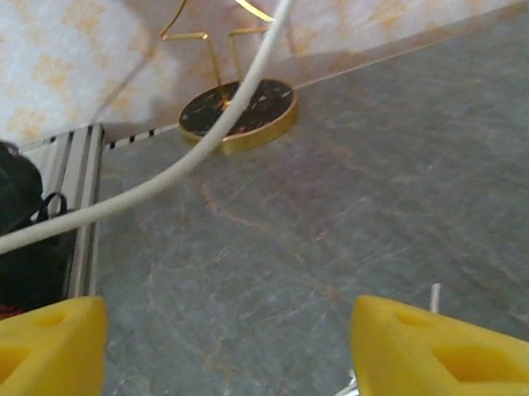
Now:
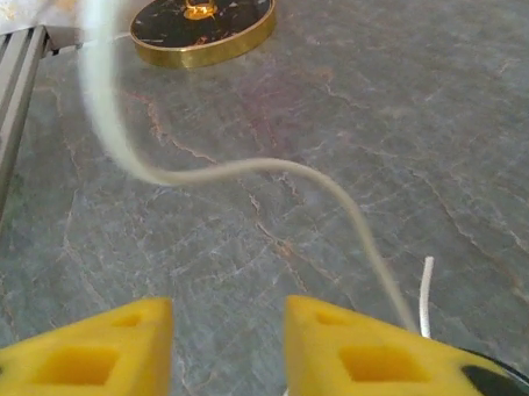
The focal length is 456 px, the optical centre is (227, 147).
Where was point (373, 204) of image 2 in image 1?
[394, 254]
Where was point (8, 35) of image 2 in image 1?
[71, 132]
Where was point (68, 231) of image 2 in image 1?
[151, 291]
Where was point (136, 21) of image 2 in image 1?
[183, 116]
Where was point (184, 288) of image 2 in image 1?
[252, 328]
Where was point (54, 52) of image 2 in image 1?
[111, 145]
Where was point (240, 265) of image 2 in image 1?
[294, 307]
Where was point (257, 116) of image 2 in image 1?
[293, 190]
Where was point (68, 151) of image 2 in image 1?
[140, 227]
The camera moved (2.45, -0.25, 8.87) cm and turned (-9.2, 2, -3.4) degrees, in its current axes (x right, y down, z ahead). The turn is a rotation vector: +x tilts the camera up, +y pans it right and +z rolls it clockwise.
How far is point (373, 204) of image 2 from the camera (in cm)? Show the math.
Same point in image 1: (394, 254)
Lens distortion: small
Without the rotation = (394, 254) rotated by (9.2, -2, 3.4) degrees = (368, 187)
Disparity in y = 187 - 204 = -17 px
Pixels from centre = 187 - 147 = 40 px
Depth = (focal length × move down - pixels from centre × move ahead) / disparity = (456 × (-0.25) - 40 × 8.87) / (-17) = (-114 - 354.8) / (-17) = -468.8 / (-17) = 27.6 cm
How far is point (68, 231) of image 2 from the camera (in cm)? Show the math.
Same point in image 1: (151, 291)
Lens distortion: small
Without the rotation = (151, 291) rotated by (9.2, -2, 3.4) degrees = (131, 209)
Disparity in x = 131 - 68 = 63 px
Pixels from centre = 131 - 227 = -96 px
Depth = (focal length × move right - pixels from centre × move ahead) / disparity = (456 × 2.45 - (-96) × 8.87) / 63 = (1117.2 - (-851.52)) / 63 = 1968.72 / 63 = 31.2 cm
